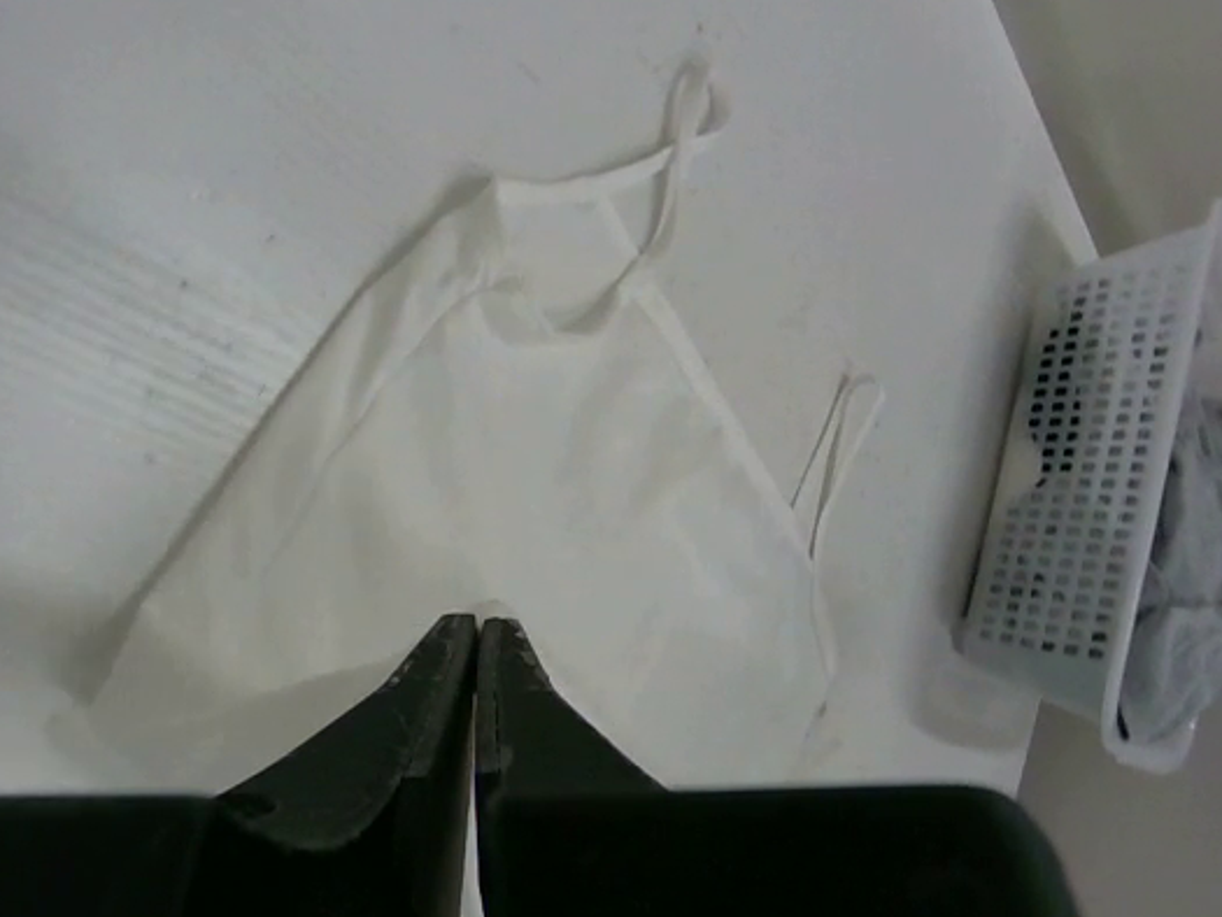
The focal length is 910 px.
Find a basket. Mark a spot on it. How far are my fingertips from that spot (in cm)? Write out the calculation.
Where the fingertips would meet: at (475, 638), depth: about 14.9 cm
Basket: at (1160, 315), depth: about 54.4 cm
Forward = object depth - fingertip depth = 54.4 - 14.9 = 39.5 cm
Right of the fingertips: about 40.2 cm
Down from the fingertips: about -15.1 cm
Distance = sqrt(forward^2 + right^2 + down^2) = sqrt(39.5^2 + 40.2^2 + (-15.1)^2) = 58.3 cm
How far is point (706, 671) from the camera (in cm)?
41.4
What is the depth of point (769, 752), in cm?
46.2
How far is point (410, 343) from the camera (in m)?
0.28
